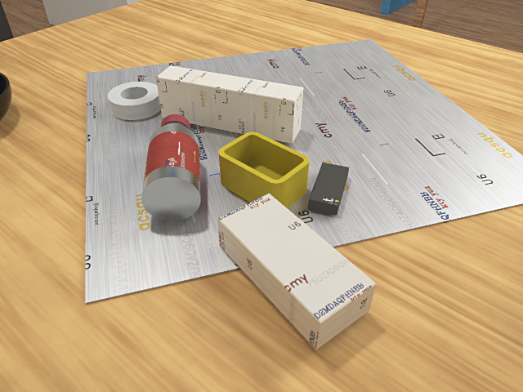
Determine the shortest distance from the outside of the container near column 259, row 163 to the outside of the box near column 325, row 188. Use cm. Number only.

0.7

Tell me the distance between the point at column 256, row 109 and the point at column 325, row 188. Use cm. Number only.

12.4

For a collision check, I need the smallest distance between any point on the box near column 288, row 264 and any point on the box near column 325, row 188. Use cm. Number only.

3.6

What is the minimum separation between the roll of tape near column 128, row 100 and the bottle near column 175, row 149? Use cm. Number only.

6.9

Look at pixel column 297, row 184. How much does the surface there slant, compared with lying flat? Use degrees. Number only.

90

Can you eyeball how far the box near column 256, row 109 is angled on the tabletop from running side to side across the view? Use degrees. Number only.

20

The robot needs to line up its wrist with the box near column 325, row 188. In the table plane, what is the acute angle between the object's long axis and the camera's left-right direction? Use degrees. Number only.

72

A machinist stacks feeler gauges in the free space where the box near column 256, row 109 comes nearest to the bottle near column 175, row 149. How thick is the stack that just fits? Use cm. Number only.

3.9

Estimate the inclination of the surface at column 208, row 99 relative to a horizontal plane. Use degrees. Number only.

90

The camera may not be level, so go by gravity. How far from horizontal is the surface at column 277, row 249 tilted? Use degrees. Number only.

0

